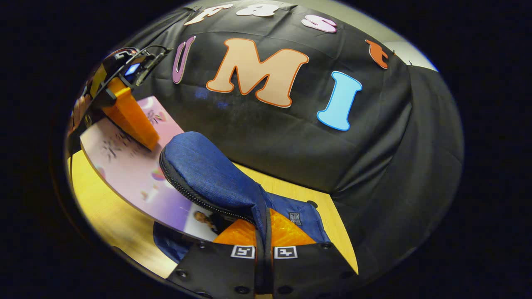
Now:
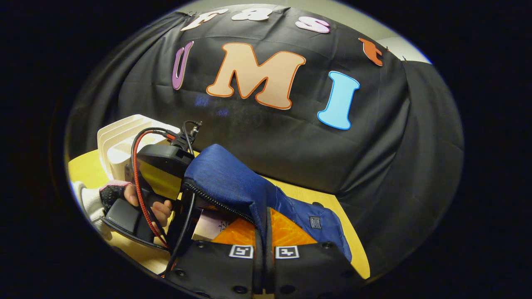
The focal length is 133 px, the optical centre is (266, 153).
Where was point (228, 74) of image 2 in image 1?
[229, 70]
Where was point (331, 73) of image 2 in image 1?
[333, 73]
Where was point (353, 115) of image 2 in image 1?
[353, 116]
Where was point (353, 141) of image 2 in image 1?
[351, 143]
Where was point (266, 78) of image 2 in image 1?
[267, 75]
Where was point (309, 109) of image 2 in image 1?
[308, 108]
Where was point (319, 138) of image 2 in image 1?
[317, 138]
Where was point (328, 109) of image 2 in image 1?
[328, 109]
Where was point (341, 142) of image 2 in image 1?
[339, 142]
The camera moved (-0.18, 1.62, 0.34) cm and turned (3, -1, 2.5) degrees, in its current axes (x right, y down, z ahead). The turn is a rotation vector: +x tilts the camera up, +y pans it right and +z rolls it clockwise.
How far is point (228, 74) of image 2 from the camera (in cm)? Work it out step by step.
Match in image 1: (229, 70)
Lens distortion: too large to triangulate
Estimated depth ≈ 45.4 cm
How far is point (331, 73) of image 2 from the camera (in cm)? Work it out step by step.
Match in image 1: (333, 73)
Lens distortion: too large to triangulate
Estimated depth ≈ 43.3 cm
